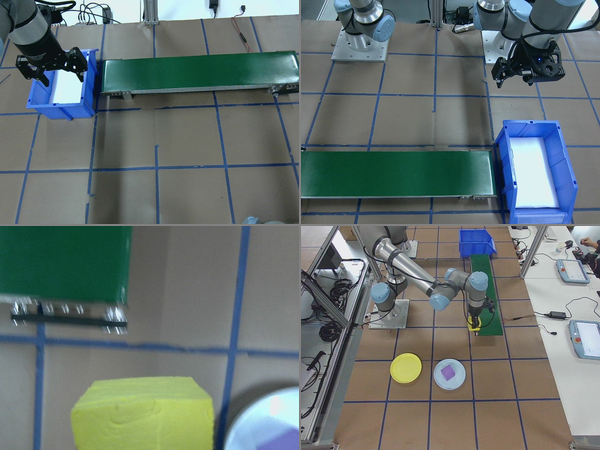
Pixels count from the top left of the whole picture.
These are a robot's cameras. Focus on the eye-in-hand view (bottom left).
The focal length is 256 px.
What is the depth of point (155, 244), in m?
0.304
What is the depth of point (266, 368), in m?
0.333
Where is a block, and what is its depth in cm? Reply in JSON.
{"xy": [142, 426], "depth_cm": 11.6}
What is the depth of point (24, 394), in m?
0.322
